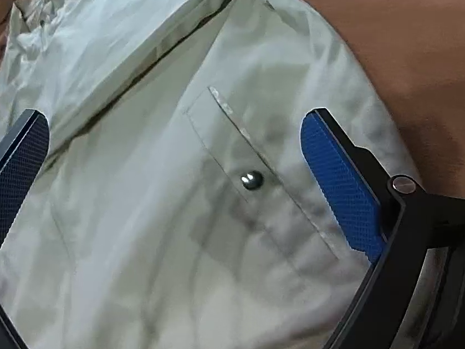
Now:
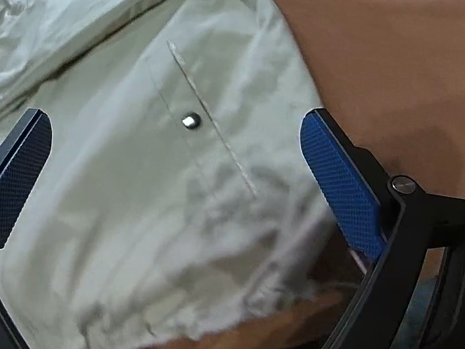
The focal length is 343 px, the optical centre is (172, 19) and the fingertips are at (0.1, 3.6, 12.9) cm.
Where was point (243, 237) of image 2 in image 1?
[327, 304]
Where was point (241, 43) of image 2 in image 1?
[295, 77]
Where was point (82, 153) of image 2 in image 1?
[131, 224]
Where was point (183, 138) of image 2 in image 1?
[245, 201]
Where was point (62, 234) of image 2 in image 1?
[123, 317]
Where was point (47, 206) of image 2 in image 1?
[100, 284]
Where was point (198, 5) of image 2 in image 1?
[236, 35]
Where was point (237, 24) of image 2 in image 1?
[287, 53]
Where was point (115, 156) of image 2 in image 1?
[168, 228]
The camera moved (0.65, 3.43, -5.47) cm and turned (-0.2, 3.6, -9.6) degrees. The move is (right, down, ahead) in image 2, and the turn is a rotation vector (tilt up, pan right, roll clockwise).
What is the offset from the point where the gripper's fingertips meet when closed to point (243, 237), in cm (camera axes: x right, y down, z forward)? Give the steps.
Match in image 1: (327, 304)
Lens distortion: too large to triangulate
Depth ≈ 19.3 cm
Right of the camera ≈ 4.7 cm
Down from the camera ≈ 14.7 cm
Offset = (right, down, depth) - fingertips = (4.7, 14.7, 19.3) - (0.1, 3.6, 12.9) = (4.6, 11.1, 6.4) cm
Would closing now pinch that exact spot? no
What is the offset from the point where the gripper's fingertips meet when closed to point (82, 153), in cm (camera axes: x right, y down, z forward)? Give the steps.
Match in image 1: (131, 224)
Lens distortion: too large to triangulate
Depth ≈ 29.4 cm
Right of the camera ≈ -8.4 cm
Down from the camera ≈ 12.4 cm
Offset = (right, down, depth) - fingertips = (-8.4, 12.4, 29.4) - (0.1, 3.6, 12.9) = (-8.5, 8.8, 16.5) cm
Would closing now pinch that exact spot? no
